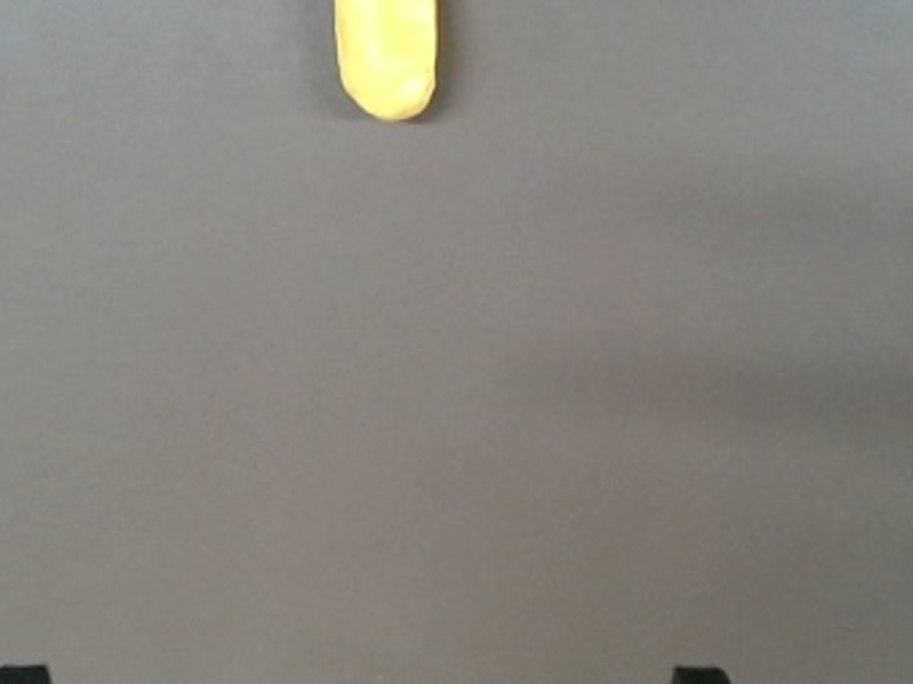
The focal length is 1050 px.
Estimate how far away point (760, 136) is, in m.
0.581
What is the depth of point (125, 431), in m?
0.652
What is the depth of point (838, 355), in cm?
61.2
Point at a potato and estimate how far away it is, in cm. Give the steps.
Location: (387, 25)
Edges: (333, 27), (441, 27)
Size in pixels = 441 - 333 = 108 px
Actual size ≈ 5.5 cm
Depth = focal length · actual size / size in pixels = 1050 · 5.5 / 108 = 53.5 cm
